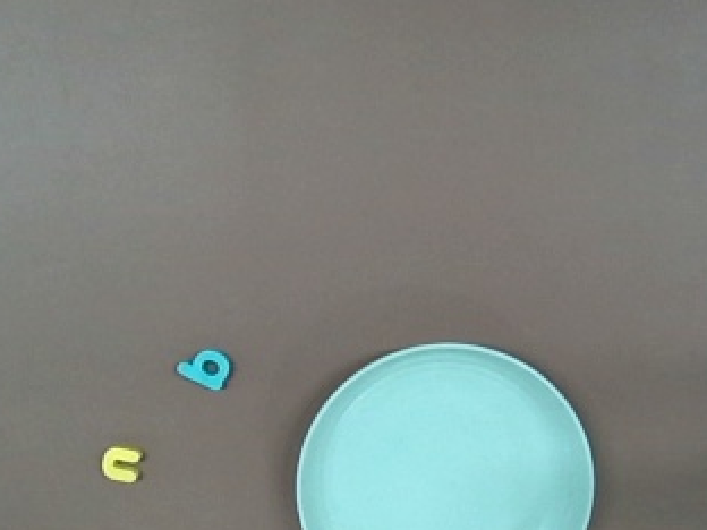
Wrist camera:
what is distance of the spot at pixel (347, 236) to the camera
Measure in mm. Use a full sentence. From where the picture was taken, the spot at pixel (347, 236) is about 584 mm away.
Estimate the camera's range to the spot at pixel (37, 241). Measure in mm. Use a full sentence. The range from the camera to the spot at pixel (37, 241) is 588 mm.
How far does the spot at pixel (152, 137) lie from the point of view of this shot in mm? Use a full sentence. The distance from the camera to the spot at pixel (152, 137) comes out to 581 mm.
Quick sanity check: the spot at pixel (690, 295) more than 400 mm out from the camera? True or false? True
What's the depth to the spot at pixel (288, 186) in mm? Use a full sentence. The scene depth at the spot at pixel (288, 186) is 582 mm.
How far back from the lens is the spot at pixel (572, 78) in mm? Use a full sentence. The spot at pixel (572, 78) sits 572 mm from the camera.
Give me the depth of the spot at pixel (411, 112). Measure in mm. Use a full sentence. The distance from the camera to the spot at pixel (411, 112) is 576 mm.
